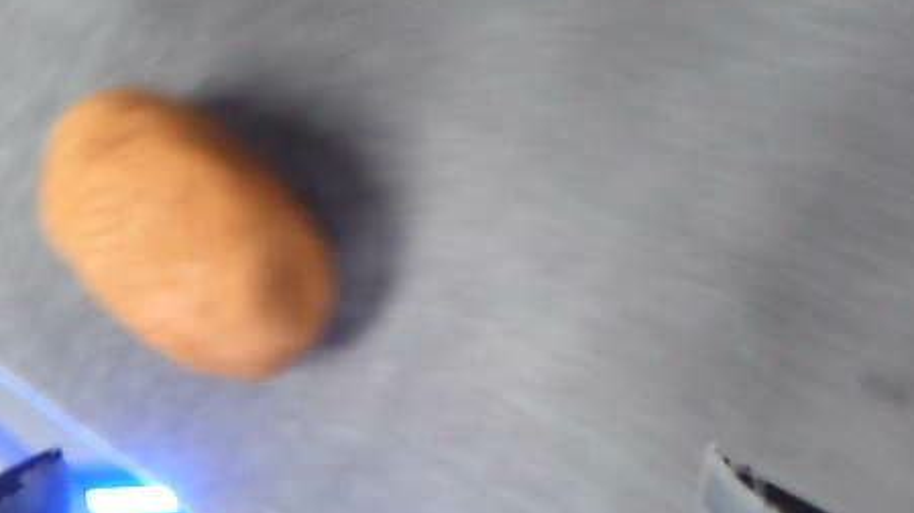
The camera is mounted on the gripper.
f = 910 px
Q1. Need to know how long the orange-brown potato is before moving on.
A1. about 9.4 cm

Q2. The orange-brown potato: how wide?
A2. about 5.8 cm

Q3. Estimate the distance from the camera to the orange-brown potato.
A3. about 23.7 cm

